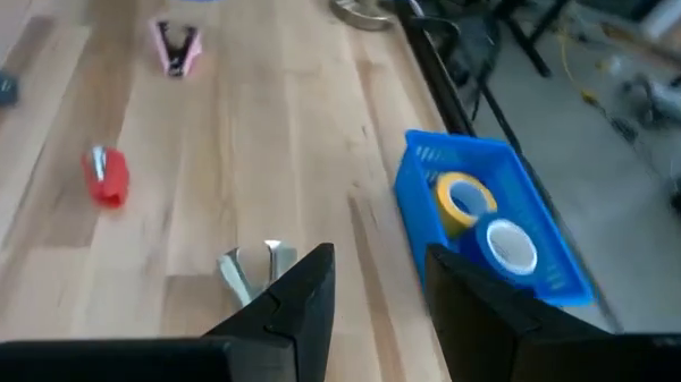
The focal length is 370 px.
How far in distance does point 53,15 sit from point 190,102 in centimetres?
15.1

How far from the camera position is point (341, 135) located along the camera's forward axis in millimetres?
360

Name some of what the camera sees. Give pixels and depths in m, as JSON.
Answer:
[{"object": "yellow tape roll", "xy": [465, 197], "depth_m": 0.345}, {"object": "silver stapler remover", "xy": [237, 278], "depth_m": 0.223}]

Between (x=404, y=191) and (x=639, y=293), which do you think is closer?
(x=404, y=191)

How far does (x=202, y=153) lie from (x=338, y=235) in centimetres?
12.7

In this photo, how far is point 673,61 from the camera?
362.7 centimetres

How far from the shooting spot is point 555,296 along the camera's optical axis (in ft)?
0.85

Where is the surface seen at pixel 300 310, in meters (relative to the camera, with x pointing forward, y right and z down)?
(0.066, -0.007, 0.022)

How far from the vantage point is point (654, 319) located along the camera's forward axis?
5.277 ft

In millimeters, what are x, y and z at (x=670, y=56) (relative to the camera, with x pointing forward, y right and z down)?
(3707, 3427, -1404)

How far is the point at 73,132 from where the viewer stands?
0.888 feet

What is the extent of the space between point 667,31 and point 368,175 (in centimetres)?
521.0

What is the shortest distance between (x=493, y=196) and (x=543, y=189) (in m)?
1.81

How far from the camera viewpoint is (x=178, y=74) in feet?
1.11

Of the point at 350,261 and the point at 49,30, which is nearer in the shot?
the point at 350,261

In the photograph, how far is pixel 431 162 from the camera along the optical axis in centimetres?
33.2

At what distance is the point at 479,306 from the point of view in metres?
0.07
